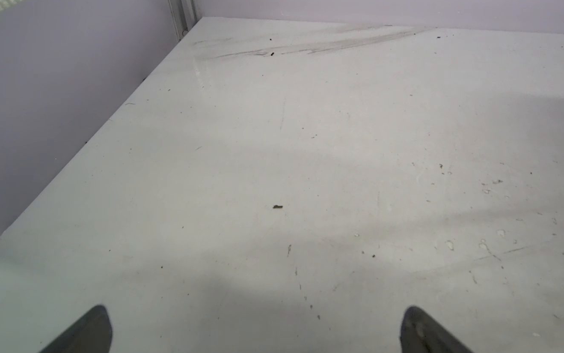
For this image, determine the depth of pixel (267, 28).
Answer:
~0.378 meters
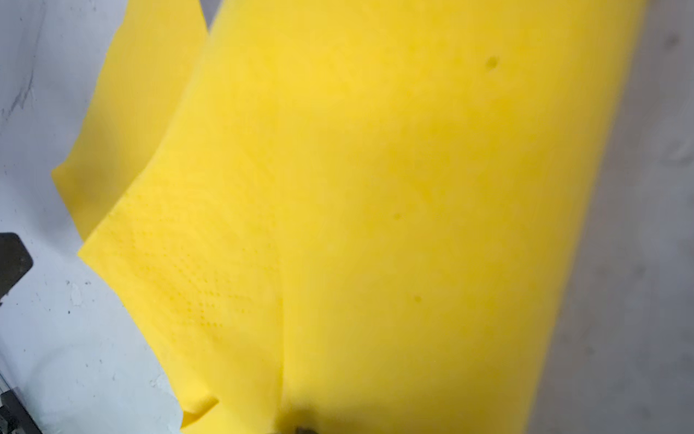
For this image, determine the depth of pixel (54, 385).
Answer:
~0.230 meters
